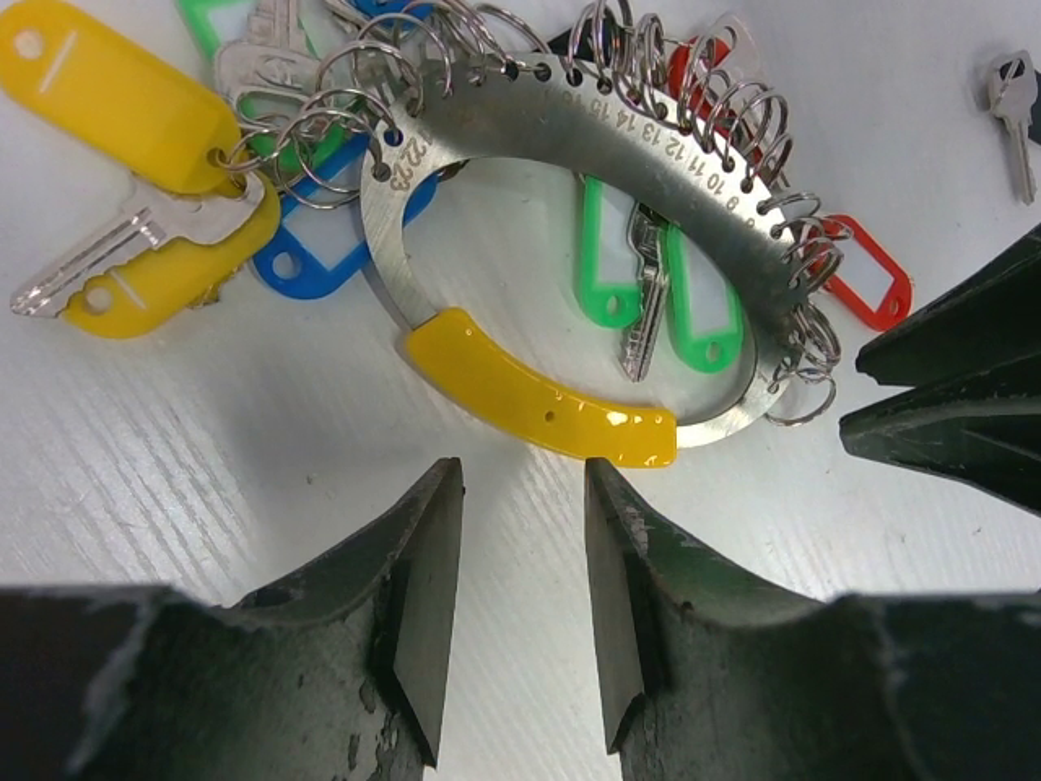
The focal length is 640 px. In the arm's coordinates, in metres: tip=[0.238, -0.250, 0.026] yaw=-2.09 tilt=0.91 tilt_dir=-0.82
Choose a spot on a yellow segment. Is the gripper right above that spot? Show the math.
Yellow segment: at (537, 391)
Going straight down, the gripper lands at: (496, 461)
Gap right in the image ≈ 0.009 m
Gap up in the image ≈ 0.018 m
Image right, in the arm's axes = (cos(yaw), sin(yaw)) = (cos(-2.09), sin(-2.09)) = (-0.496, -0.868)
Image up, in the arm's axes = (-sin(yaw), cos(yaw)) = (0.868, -0.496)
Move = gap right × image right + gap up × image up = 0.009 × (-0.496, -0.868) + 0.018 × (0.868, -0.496) = (0.011, -0.017) m
Target = tip + move = (0.238, -0.250) + (0.011, -0.017) = (0.249, -0.267) m
Length of the move = √(0.011² + (-0.017)²) = 0.02025 m
Lined up (within 0.02 m)? 0.02025 ≥ 0.02, so no
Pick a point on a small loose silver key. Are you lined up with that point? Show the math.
Small loose silver key: at (1012, 100)
Going straight down, the gripper lands at: (496, 461)
Gap right in the image ≈ 0.193 m
Gap up in the image ≈ 0.120 m
Image right, in the arm's axes = (cos(yaw), sin(yaw)) = (cos(-2.09), sin(-2.09)) = (-0.496, -0.868)
Image up, in the arm's axes = (-sin(yaw), cos(yaw)) = (0.868, -0.496)
Move = gap right × image right + gap up × image up = 0.193 × (-0.496, -0.868) + 0.120 × (0.868, -0.496) = (0.008, -0.227) m
Target = tip + move = (0.238, -0.250) + (0.008, -0.227) = (0.246, -0.477) m
Length of the move = √(0.008² + (-0.227)²) = 0.227 m
Lined up (within 0.02 m)? 0.227 ≥ 0.02, so no
